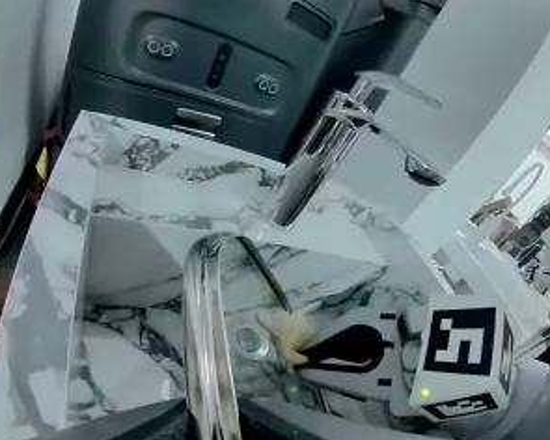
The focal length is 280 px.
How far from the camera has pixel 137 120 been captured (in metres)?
0.530

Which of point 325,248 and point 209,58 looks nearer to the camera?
point 325,248

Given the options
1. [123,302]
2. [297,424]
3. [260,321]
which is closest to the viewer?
[297,424]

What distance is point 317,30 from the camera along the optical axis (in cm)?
58.3

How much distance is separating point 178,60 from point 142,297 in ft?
1.493

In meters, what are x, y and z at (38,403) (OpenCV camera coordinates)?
(-0.078, 0.061, 0.060)

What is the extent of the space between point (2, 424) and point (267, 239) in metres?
0.257

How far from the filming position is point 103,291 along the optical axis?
0.253 meters

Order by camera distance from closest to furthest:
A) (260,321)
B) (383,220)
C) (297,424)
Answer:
(297,424) < (260,321) < (383,220)

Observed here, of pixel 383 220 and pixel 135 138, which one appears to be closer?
pixel 135 138

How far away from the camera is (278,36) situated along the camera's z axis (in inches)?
21.74

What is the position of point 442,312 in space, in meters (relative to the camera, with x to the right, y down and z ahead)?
(0.138, 0.069, 0.213)

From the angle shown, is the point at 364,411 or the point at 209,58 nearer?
the point at 364,411

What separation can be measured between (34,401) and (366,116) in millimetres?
290

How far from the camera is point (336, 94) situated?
0.259 meters

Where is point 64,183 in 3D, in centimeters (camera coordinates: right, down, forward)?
(-12.9, -2.7, 14.6)

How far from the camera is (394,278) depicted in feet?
1.342

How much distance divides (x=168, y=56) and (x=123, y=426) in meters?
0.586

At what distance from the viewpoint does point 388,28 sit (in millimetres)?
819

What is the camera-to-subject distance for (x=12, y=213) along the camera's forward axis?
21.14 inches

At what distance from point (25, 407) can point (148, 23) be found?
58.8cm

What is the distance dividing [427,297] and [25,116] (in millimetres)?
949

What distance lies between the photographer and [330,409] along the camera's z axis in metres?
0.312
